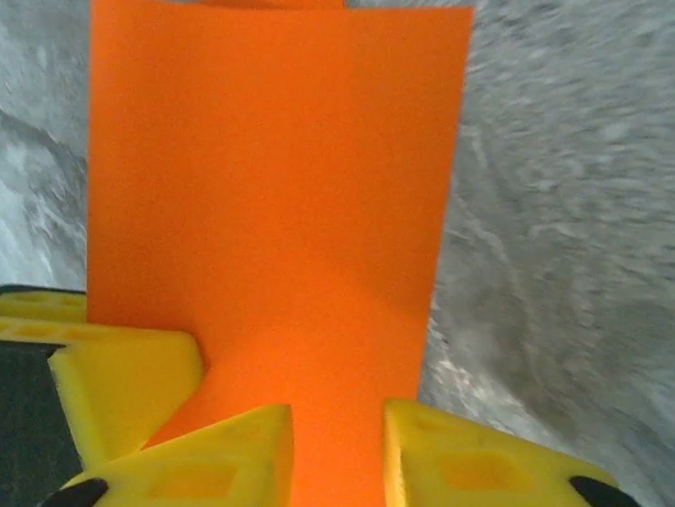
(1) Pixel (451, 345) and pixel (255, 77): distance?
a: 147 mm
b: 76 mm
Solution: b: 76 mm
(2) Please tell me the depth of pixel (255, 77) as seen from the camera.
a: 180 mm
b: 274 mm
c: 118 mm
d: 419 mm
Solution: c: 118 mm
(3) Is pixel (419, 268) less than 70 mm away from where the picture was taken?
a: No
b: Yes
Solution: a: No
